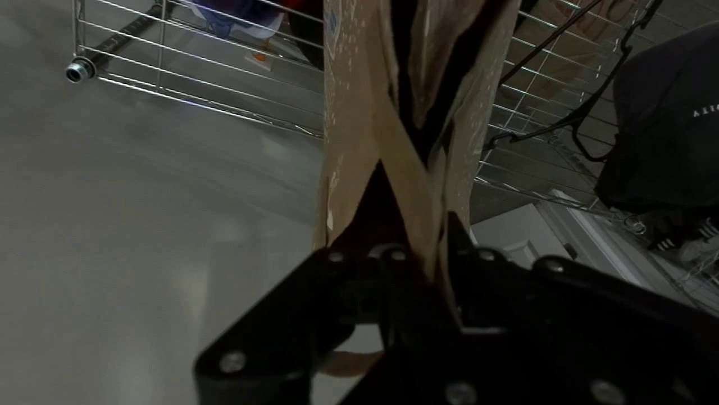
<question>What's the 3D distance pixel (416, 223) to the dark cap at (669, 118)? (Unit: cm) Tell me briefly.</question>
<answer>Pixel (416, 223) and the dark cap at (669, 118) are 60.5cm apart.</answer>
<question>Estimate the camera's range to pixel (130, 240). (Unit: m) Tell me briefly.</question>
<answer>The camera sees pixel (130, 240) at a depth of 0.532m.</answer>
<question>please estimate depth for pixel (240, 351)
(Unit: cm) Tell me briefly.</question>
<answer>In camera coordinates, pixel (240, 351) has a depth of 8.8cm.</answer>
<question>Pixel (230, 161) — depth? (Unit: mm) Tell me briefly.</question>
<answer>The z-distance from the camera to pixel (230, 161) is 768mm.</answer>
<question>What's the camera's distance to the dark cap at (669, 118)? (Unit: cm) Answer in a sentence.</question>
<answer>The distance between the lens and the dark cap at (669, 118) is 57.1cm.</answer>
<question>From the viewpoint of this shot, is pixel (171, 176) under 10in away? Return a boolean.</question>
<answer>False</answer>
